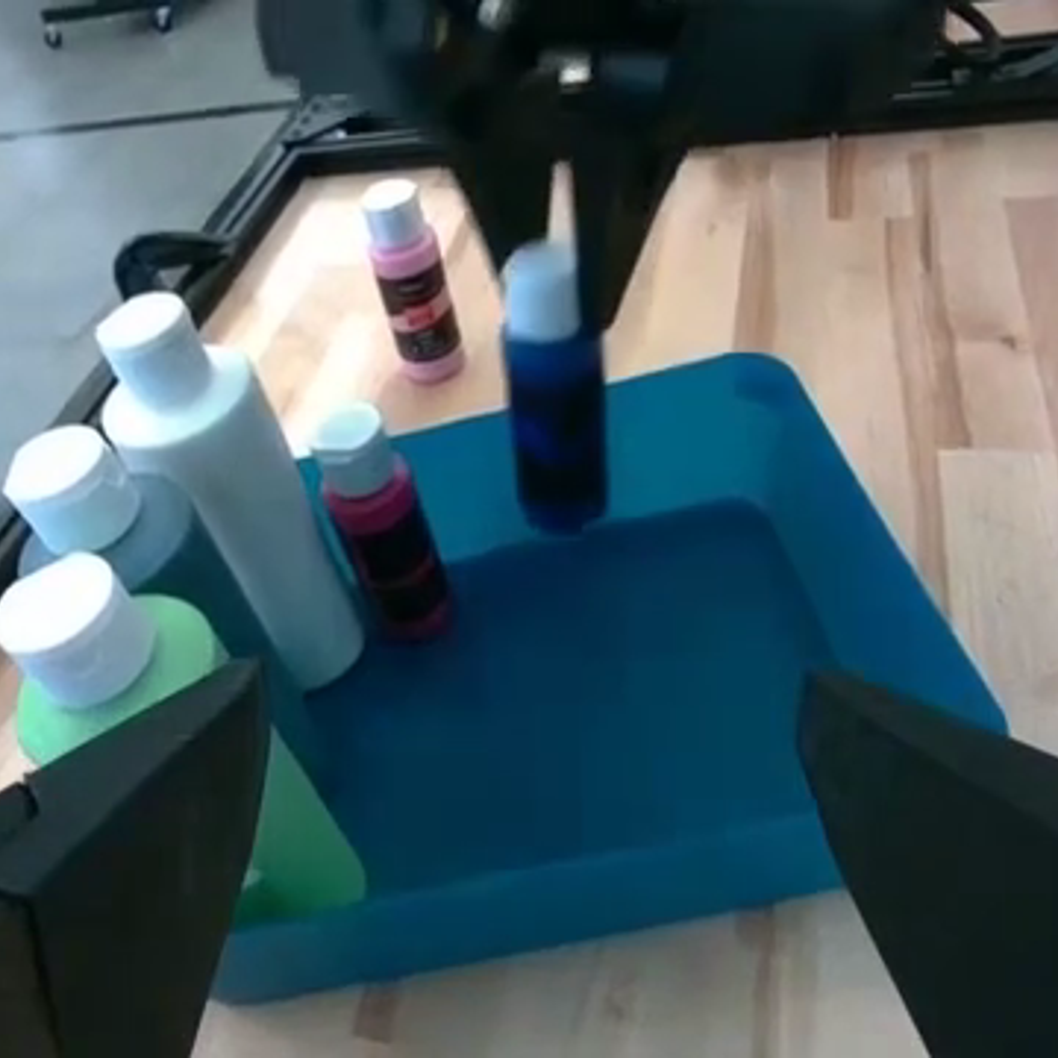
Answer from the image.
Suppose the green bottle @ <104, 648> stays put and the small blue bottle @ <553, 354> gets nudged toward it. Seen from the camera, does the small blue bottle @ <553, 354> slide right or left?
Answer:
left
If the tall white bottle @ <189, 421> slid sideways at a constant speed, which way, right or left, would get it out of the photo later?
Answer:
right
A hand sweeping in sideways from the right side of the frame would come level with which one first, the small blue bottle @ <553, 354> or the green bottle @ <104, 648>?
Answer:
the small blue bottle
If the photo were rotated 180 degrees, which side would the tall white bottle @ <189, 421> end up on, left or right?
Answer:
right
